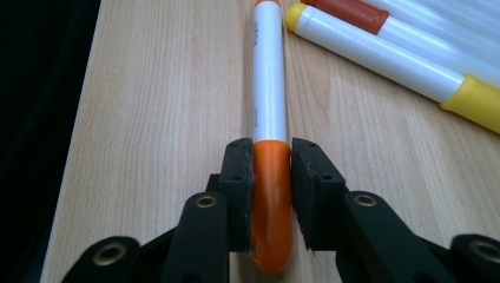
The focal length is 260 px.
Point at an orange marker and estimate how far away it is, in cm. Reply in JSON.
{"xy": [271, 193], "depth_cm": 8.4}
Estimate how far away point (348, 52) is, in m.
0.128
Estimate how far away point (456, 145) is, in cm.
11.9
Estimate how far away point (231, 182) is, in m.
0.068
